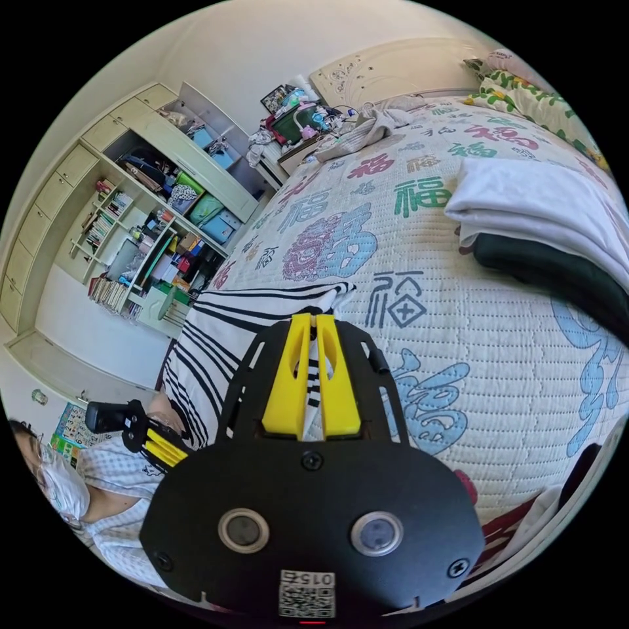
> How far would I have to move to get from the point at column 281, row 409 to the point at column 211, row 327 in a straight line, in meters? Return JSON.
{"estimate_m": 0.435}
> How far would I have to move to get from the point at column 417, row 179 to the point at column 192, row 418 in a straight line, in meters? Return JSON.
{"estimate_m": 0.658}
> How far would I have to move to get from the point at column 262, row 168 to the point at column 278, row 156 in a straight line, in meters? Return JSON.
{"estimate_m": 0.230}
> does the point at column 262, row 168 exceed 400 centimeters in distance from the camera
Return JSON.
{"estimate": false}
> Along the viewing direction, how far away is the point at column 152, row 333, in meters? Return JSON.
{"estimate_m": 1.940}
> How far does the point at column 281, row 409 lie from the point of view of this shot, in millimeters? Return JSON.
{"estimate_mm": 64}
